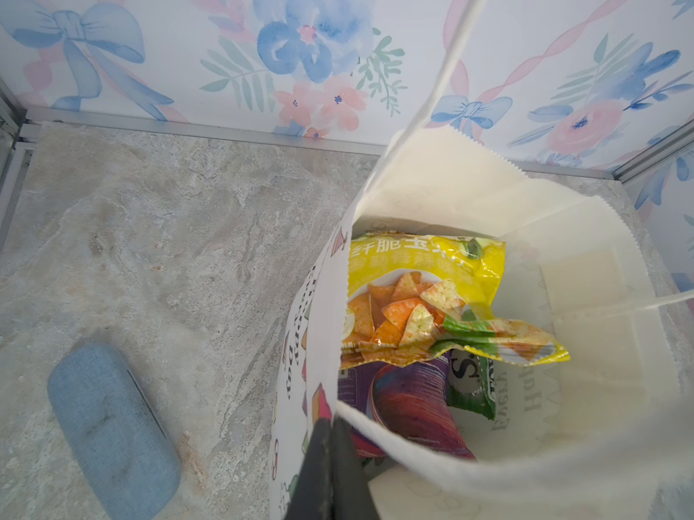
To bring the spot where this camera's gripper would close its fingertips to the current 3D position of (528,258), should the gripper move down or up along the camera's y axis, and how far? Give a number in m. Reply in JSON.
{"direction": "up", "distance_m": 0.053}

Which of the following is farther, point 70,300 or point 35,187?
point 35,187

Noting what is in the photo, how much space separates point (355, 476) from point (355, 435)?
4.34 inches

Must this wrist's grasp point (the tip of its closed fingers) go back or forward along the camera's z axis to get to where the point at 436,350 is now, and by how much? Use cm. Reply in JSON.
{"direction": "forward", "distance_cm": 9.0}

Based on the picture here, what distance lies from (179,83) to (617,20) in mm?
614

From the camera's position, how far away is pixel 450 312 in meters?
0.194

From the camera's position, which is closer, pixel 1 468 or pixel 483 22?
pixel 1 468

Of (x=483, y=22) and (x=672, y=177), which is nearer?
(x=483, y=22)

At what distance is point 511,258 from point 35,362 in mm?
456

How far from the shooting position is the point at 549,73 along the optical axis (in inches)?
18.96

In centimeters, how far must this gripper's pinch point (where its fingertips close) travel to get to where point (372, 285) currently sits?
10.7

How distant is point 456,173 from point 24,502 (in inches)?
17.04

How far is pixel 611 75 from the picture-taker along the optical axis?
0.506 m

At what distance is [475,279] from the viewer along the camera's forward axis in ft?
0.695

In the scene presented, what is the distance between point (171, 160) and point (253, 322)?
0.244 metres

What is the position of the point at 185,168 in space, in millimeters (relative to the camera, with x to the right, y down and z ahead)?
(-225, -119, 398)

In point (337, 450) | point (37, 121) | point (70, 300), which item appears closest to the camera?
point (337, 450)

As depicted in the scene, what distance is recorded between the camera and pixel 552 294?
0.750 feet

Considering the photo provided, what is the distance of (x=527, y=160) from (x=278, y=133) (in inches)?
21.64

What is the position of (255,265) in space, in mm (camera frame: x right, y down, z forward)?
(-120, 8, 374)

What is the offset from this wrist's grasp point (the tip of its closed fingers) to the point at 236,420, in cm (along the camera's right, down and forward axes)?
(-11.6, 10.9, 21.1)

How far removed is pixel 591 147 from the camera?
66.6 cm

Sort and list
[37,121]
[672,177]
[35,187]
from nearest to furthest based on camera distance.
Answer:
[35,187] → [37,121] → [672,177]

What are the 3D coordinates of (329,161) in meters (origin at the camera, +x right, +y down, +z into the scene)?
(-0.030, -0.148, 0.471)

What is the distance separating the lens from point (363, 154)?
19.49 inches

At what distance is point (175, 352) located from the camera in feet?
1.024

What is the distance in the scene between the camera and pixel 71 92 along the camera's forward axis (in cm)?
38.5
